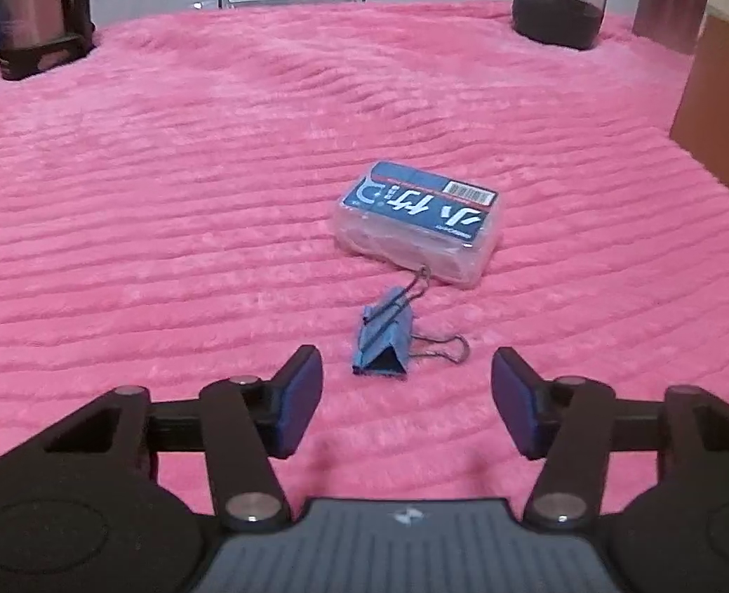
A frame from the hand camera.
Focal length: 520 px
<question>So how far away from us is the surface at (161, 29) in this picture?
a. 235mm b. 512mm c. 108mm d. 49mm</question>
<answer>b.</answer>
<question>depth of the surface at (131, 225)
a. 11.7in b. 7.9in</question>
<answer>a.</answer>
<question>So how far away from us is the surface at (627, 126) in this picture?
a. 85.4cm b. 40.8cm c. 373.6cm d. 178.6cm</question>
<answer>b.</answer>
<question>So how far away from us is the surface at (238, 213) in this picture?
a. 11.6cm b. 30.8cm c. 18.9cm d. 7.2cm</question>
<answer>b.</answer>
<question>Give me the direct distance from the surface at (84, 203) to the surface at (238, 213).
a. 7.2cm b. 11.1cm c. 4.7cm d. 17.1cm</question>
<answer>b.</answer>
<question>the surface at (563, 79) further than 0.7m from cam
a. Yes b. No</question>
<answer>b.</answer>
